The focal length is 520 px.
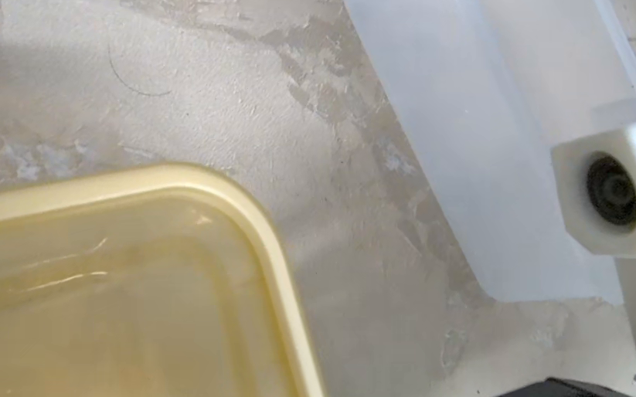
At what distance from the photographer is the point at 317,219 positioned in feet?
0.684

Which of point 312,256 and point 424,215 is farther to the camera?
point 424,215

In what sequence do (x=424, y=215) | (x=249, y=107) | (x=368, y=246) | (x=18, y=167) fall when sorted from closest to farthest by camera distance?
1. (x=18, y=167)
2. (x=249, y=107)
3. (x=368, y=246)
4. (x=424, y=215)

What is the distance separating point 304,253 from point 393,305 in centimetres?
4.9

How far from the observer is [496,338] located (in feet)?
0.859

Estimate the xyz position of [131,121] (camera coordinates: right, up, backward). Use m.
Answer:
(-0.062, 0.024, -0.165)

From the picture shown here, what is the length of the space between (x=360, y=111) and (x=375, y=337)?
0.094 m

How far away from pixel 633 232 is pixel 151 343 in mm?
129

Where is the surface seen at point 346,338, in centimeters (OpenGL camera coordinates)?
(1.0, -5.1, -20.4)

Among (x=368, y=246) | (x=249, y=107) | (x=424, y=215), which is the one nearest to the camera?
(x=249, y=107)

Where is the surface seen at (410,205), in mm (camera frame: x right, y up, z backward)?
(41, -3, -246)

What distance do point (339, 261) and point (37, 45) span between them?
5.11 inches

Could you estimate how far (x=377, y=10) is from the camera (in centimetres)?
25.0

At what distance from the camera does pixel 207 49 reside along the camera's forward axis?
19.1 cm

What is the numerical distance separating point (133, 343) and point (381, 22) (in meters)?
0.177

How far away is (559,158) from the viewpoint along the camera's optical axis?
5.22 inches

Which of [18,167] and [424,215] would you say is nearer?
[18,167]

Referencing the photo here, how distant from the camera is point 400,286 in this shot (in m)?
0.230

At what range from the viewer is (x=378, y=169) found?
238 millimetres

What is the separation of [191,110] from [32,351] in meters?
0.089

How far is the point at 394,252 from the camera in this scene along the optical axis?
232mm

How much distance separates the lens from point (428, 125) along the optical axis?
0.830 feet
